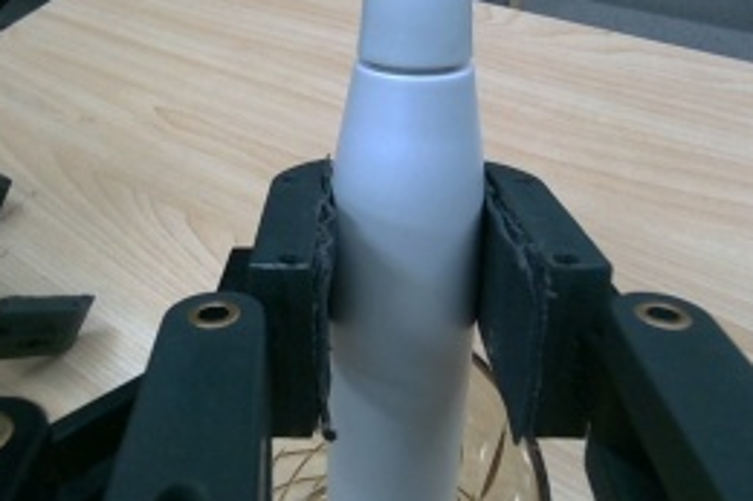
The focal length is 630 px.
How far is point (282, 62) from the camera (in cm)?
38.2
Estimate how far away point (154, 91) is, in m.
0.371
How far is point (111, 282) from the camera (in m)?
0.277
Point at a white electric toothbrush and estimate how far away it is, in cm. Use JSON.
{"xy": [406, 166], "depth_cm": 8.7}
